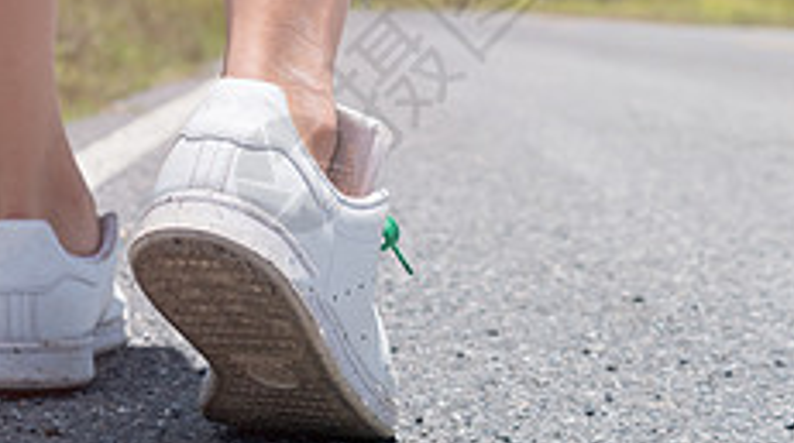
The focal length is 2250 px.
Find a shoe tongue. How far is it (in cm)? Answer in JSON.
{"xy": [359, 152], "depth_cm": 119.0}
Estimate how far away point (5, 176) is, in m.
1.313
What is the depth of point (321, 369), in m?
1.139
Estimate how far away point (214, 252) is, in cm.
108.6
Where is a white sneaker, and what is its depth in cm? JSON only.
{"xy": [273, 266], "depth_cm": 109.1}
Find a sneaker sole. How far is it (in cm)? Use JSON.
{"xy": [249, 338], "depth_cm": 113.0}
